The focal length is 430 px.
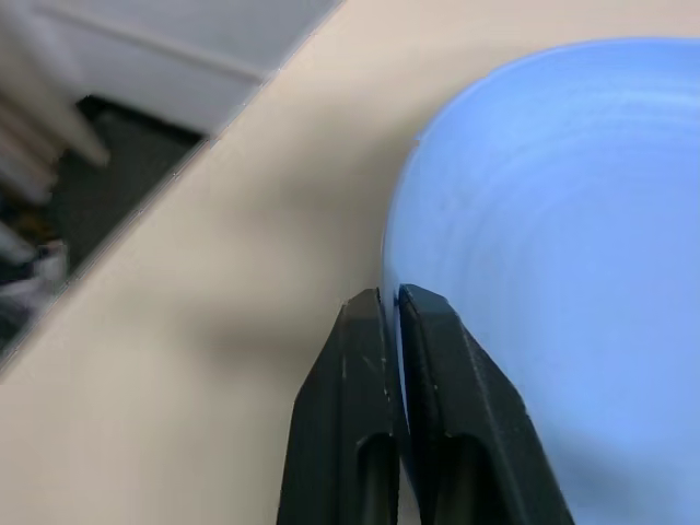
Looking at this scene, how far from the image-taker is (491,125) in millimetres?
144

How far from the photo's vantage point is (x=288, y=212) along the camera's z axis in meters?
0.165

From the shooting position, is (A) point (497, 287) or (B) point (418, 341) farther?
(A) point (497, 287)

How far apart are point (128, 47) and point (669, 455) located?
99.9 centimetres

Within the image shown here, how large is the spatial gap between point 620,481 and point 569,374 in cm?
2.6

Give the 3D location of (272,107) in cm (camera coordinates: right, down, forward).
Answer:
(-3.6, -7.3, 19.9)

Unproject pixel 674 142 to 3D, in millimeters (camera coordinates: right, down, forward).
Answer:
(120, -45, 156)

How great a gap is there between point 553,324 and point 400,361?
0.176ft

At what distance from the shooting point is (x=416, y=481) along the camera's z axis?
6.9 centimetres

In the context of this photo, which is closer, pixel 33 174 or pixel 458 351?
pixel 458 351

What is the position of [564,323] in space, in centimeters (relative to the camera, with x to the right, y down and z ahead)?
(6.0, 1.7, 11.9)

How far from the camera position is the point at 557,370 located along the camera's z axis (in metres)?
0.114

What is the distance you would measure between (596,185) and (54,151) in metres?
1.088

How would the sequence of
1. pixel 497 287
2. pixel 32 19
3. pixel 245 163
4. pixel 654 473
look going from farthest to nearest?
1. pixel 32 19
2. pixel 245 163
3. pixel 497 287
4. pixel 654 473

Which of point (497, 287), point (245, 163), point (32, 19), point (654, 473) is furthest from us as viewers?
point (32, 19)

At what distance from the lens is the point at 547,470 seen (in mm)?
57

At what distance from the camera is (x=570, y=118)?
15.4cm

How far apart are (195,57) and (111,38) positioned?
175mm

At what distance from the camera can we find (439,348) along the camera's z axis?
0.237 feet

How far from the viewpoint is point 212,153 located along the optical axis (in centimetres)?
18.5

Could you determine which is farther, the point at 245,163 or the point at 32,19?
the point at 32,19

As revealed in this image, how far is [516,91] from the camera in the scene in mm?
147

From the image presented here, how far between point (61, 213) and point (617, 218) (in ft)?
3.375
